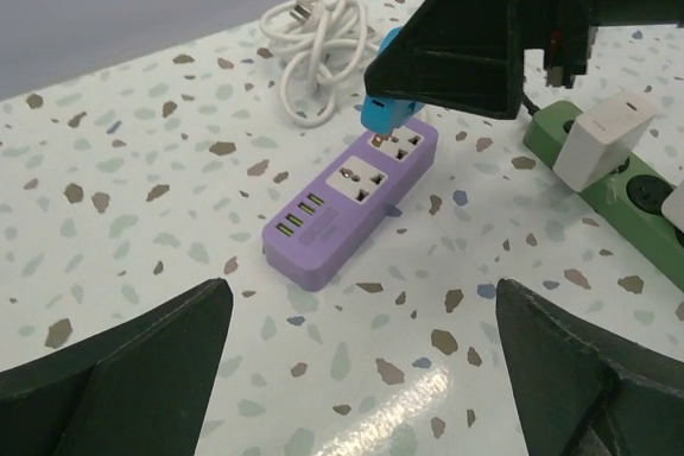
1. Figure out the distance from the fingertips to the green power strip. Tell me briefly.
About 27.5 centimeters from the green power strip.
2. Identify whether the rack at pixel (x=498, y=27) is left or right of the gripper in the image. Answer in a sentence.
I can't see the rack here.
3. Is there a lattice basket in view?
No
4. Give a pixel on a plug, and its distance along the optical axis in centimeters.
(x=390, y=112), 24.3 centimeters
